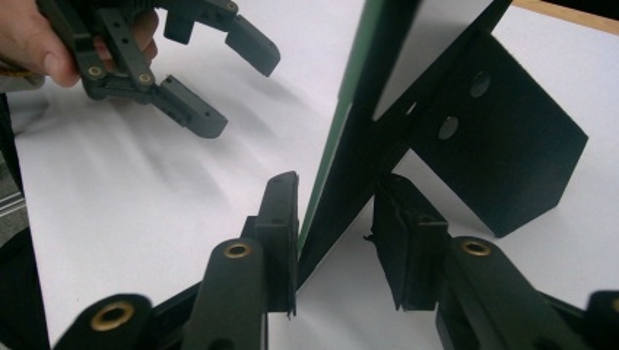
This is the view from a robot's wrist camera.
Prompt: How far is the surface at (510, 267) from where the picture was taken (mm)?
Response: 61

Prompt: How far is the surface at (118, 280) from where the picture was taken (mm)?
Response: 165

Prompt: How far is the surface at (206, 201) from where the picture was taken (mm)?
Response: 197

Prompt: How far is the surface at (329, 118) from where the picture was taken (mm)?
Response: 246

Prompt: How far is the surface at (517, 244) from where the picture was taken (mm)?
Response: 169

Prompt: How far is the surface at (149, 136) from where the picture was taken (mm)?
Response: 240

